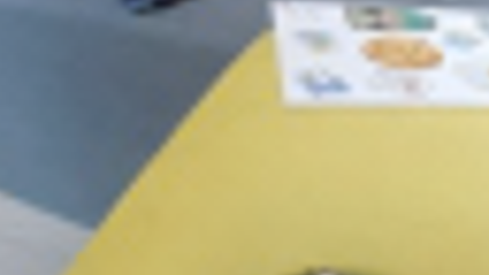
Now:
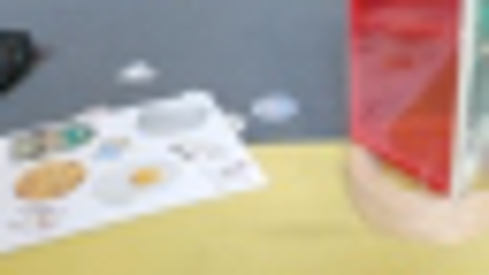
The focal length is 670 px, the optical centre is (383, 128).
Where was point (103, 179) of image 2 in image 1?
[461, 65]
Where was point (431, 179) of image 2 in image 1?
out of view
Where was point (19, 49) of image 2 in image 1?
out of view
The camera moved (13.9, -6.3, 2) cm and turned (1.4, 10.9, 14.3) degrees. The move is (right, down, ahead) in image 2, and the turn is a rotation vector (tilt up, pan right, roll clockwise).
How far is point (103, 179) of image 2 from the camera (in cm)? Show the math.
Same point in image 1: (461, 65)
Lens distortion: too large to triangulate
Depth ≈ 39.8 cm
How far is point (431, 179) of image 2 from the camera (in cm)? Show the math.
Same point in image 1: out of view, so can't triangulate
Depth ≈ 35.4 cm
